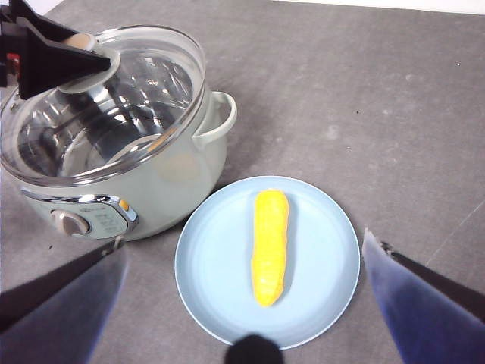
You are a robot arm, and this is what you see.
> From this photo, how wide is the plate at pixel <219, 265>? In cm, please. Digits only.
20.0
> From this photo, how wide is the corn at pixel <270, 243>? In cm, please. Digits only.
3.5
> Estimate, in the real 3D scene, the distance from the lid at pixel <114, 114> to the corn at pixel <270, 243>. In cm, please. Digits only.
28.2
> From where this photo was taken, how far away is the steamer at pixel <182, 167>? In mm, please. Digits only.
360
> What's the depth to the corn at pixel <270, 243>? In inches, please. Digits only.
14.2
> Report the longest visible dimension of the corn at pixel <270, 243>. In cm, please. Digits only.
12.8
